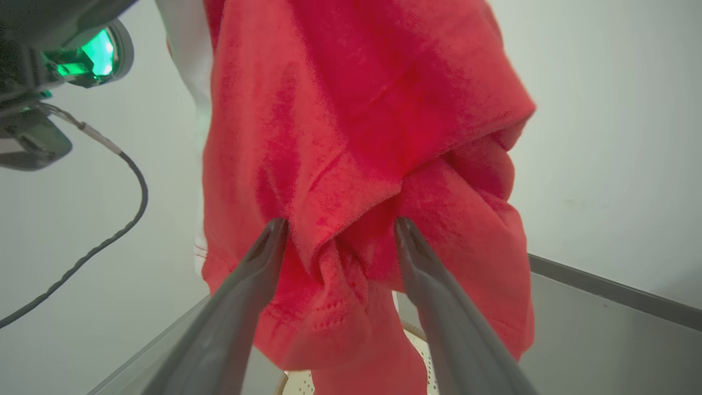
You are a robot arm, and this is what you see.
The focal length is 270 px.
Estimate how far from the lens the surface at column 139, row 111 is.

0.524m from the camera.

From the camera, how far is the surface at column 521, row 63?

Depth: 0.409m.

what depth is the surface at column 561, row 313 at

Its depth is about 0.537m.

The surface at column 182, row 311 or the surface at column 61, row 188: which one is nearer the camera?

The surface at column 61, row 188 is the nearer one.

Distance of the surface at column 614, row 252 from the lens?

Depth: 0.469m.

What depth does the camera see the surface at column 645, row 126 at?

Around 0.346m.

